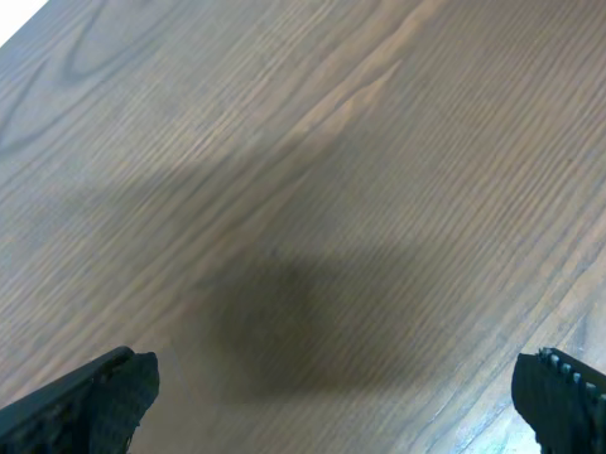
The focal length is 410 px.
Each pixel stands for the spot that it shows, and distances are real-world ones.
Distance (pixel [229, 40], pixel [528, 35]): 22.6 cm
distance from camera to pixel [229, 40]: 33.9 cm
3D dist pixel [591, 95] to pixel [304, 216]: 19.5 cm
3D dist pixel [264, 175] to pixel [438, 380]: 17.0 cm
pixel [438, 380] z-depth: 21.3 cm
distance camera to pixel [528, 35]: 26.5 cm
depth reading for pixel [264, 175]: 28.6 cm
